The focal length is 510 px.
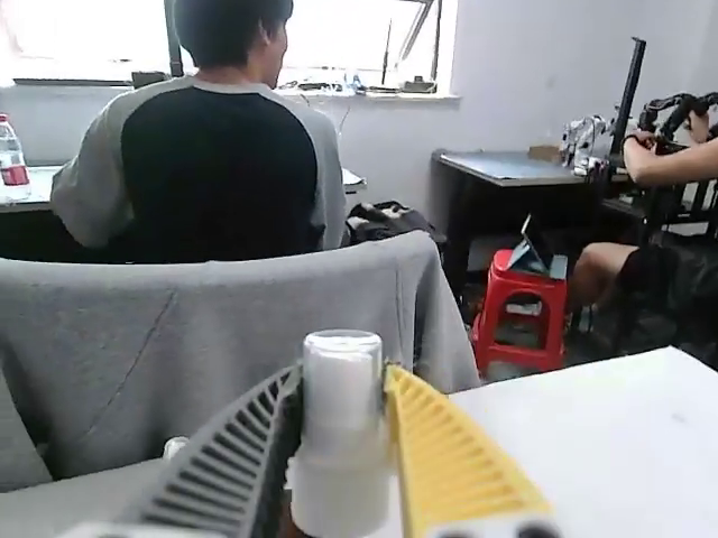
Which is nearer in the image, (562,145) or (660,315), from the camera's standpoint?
(660,315)

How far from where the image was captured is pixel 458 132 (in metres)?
2.190

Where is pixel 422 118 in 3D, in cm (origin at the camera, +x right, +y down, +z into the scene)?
(26.1, -64.2, 212.2)

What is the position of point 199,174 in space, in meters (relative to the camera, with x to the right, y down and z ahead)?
(-0.258, -0.155, 0.812)

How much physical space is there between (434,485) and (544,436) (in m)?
0.512

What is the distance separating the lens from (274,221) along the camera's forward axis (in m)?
0.866

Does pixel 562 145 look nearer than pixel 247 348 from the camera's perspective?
No

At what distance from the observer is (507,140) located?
7.432 feet

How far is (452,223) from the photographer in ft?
7.348

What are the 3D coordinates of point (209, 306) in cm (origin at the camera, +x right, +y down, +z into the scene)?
(-13.4, 3.1, 45.0)

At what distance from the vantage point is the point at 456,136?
7.201 feet

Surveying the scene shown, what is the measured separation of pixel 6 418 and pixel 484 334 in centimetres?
151.2

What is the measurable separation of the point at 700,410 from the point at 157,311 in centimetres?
59.9

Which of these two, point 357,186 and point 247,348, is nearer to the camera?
point 247,348

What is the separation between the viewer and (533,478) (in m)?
0.489

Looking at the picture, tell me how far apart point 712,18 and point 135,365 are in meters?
2.891

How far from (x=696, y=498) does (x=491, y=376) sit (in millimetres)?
1320

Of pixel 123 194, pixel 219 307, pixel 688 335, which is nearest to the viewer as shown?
pixel 219 307

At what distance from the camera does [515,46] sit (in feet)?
6.964

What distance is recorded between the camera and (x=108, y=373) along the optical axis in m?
0.447

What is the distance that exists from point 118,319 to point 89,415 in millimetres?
97

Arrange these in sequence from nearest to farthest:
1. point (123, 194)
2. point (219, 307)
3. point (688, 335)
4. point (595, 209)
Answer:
1. point (219, 307)
2. point (123, 194)
3. point (688, 335)
4. point (595, 209)

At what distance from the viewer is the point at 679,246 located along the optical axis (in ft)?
4.705
